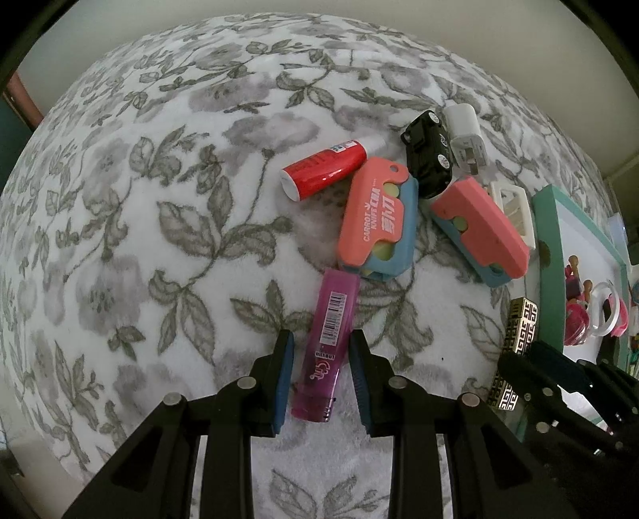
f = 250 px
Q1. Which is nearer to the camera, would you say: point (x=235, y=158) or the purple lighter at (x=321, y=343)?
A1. the purple lighter at (x=321, y=343)

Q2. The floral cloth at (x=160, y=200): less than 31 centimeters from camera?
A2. yep

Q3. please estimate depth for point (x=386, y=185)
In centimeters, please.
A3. 12.8 centimeters

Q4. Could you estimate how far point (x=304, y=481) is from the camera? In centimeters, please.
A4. 10.7 centimeters

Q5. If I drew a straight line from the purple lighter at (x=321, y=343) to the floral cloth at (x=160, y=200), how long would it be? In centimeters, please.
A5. 14.1 centimeters

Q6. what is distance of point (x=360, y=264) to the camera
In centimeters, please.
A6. 11.7 centimeters

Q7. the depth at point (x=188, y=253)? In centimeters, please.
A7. 13.2 centimeters

